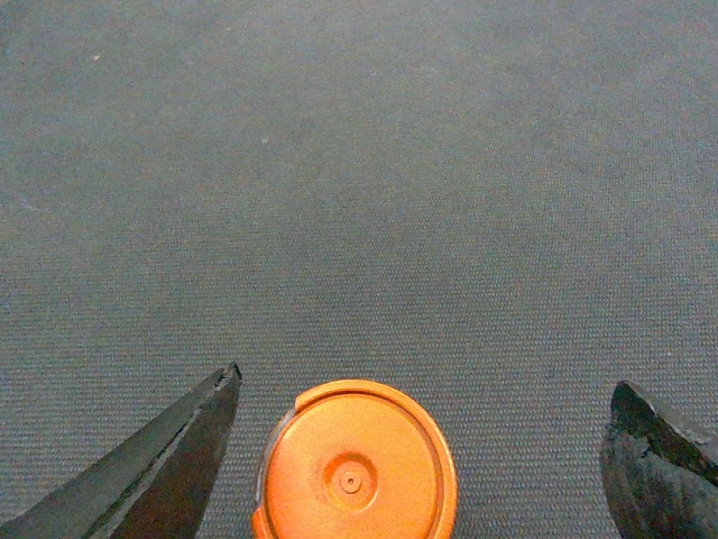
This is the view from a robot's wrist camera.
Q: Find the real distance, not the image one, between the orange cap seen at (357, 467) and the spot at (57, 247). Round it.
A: approximately 23 cm
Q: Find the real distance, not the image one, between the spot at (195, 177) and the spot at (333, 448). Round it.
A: approximately 22 cm
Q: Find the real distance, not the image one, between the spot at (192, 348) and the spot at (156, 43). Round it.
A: approximately 30 cm
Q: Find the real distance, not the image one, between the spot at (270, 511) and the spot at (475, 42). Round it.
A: approximately 36 cm
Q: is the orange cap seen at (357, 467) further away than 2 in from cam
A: yes
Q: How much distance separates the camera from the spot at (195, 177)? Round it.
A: approximately 27 cm
